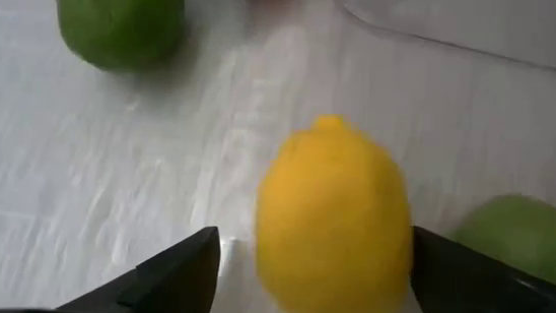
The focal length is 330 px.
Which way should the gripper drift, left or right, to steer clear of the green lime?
right
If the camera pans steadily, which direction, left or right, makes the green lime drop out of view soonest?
right
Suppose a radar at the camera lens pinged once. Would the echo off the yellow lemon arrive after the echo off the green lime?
no
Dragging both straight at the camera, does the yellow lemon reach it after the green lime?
no
